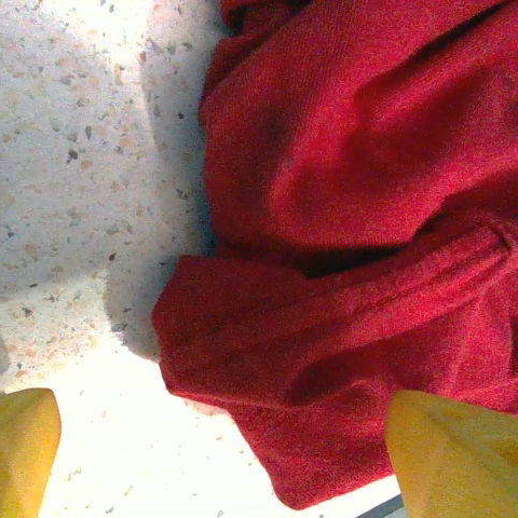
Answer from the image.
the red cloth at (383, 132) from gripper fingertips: 3.3 in
